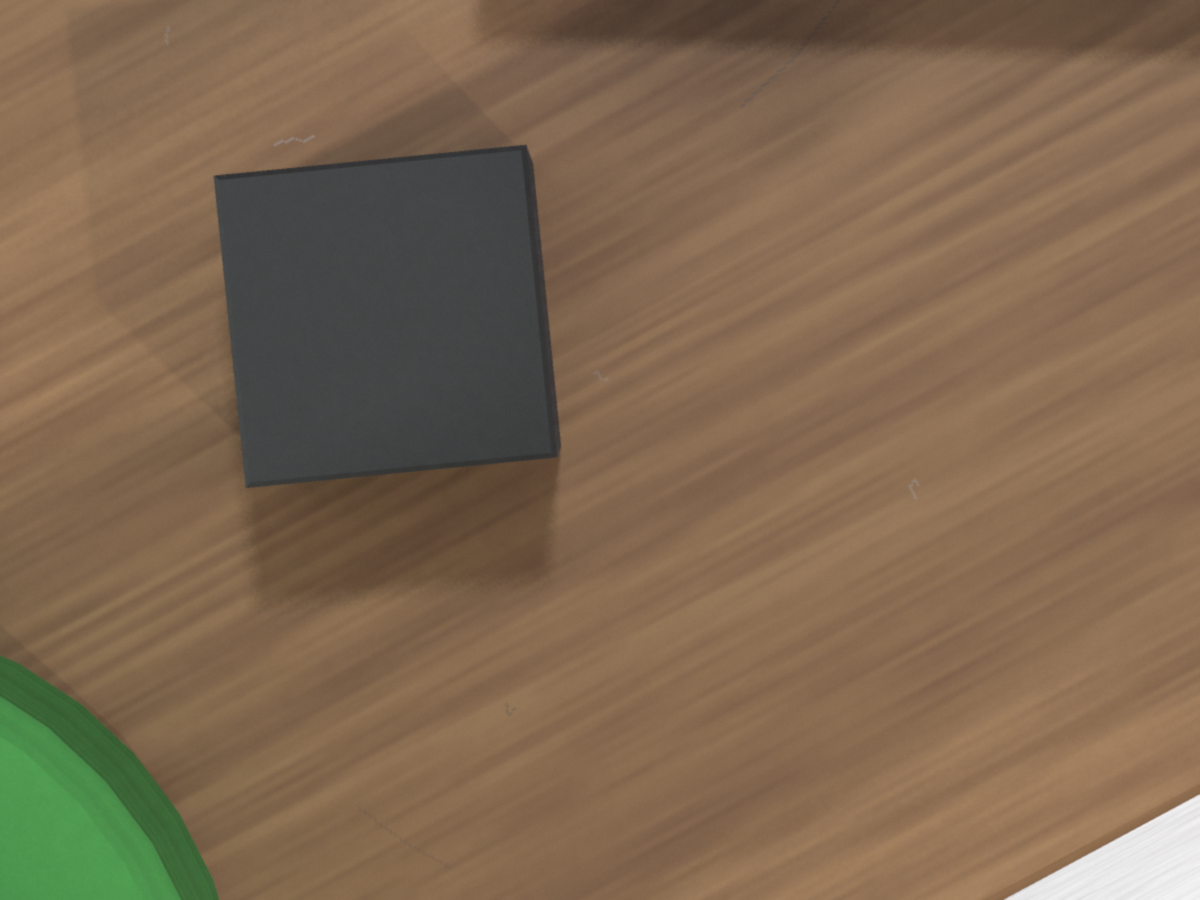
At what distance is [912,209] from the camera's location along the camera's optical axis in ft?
1.453

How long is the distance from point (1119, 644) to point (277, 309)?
143 millimetres

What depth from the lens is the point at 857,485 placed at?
44.4 centimetres

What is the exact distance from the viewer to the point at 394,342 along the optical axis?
0.400 m

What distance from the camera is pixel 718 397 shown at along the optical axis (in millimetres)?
444

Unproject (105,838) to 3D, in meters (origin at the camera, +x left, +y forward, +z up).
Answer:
(0.071, 0.411, -0.056)

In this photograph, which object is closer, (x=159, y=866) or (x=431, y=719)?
(x=159, y=866)

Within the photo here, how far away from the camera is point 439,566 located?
0.445m

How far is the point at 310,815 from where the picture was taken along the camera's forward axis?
0.446 meters

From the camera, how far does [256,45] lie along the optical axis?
442 millimetres

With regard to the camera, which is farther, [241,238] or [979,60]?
[979,60]

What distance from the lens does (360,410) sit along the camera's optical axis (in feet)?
1.312

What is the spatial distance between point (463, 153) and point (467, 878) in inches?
4.64

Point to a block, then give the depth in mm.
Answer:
(388, 316), 400 mm

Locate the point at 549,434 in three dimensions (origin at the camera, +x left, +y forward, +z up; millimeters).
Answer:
(7, 400, 2)

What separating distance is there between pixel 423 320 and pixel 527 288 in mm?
15

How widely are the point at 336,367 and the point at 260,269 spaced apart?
17 mm
